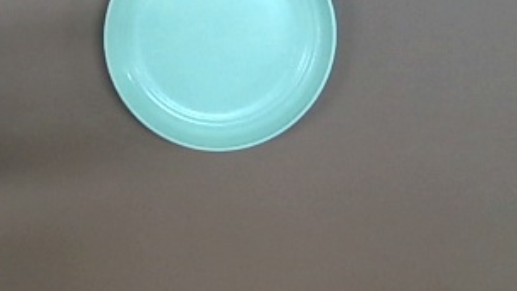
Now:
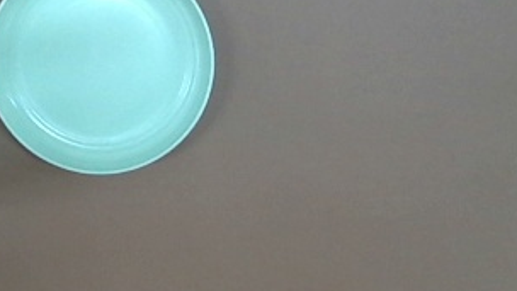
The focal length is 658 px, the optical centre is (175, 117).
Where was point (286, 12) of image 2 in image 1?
out of view
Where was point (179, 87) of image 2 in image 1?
[297, 66]
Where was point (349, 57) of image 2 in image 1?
[477, 40]
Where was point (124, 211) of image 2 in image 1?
[233, 190]
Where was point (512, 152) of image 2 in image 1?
out of view
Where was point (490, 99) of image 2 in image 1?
out of view
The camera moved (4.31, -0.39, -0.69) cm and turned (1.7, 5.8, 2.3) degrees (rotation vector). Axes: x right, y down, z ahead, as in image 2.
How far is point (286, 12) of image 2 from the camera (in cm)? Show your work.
Match in image 1: out of view, so can't triangulate
Estimated depth ≈ 59.9 cm
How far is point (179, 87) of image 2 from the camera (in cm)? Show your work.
Match in image 1: (297, 66)
Lens distortion: small
Without the rotation = (297, 66) rotated by (-1.7, -5.8, -2.3) degrees = (227, 83)
Disparity in x = 227 - 179 = 48 px
Pixels from centre = 227 - 175 = 52 px
Depth = (focal length * move right - pixels from centre * move ahead) / disparity = (658 * 4.31 - 52 * (-0.69)) / 48 = (2835.98 - (-35.88)) / 48 = 2871.86 / 48 = 59.8 cm
